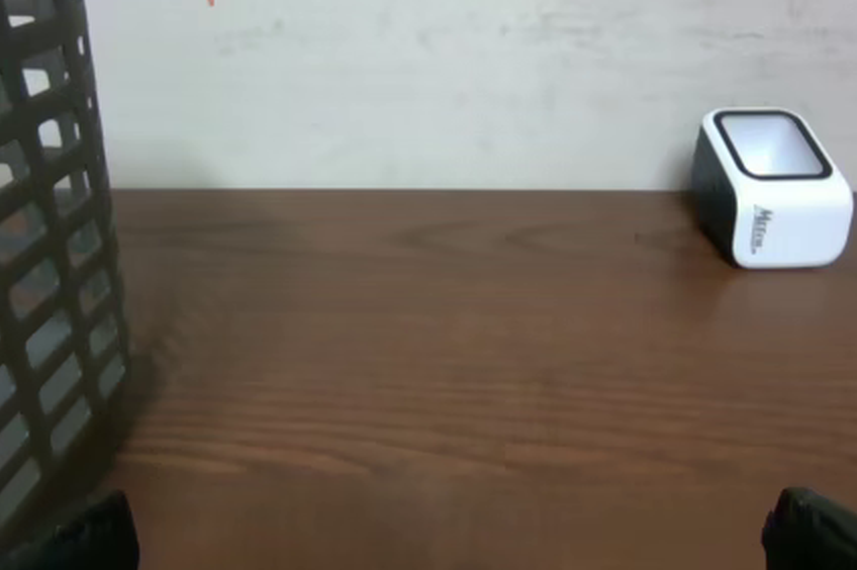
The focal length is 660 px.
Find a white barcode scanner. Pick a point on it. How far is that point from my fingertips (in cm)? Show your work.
Where the fingertips would meet: pixel (438, 527), depth ≈ 9.5 cm
White barcode scanner: pixel (771, 188), depth ≈ 46.4 cm
Forward = object depth - fingertip depth = 46.4 - 9.5 = 36.9 cm
Right of the fingertips ≈ 23.2 cm
Down from the fingertips ≈ -10.9 cm
Distance = sqrt(forward^2 + right^2 + down^2) = sqrt(36.9^2 + 23.2^2 + (-10.9)^2) = 44.9 cm
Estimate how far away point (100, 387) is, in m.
0.300
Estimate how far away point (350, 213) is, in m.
0.572
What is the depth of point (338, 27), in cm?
55.5
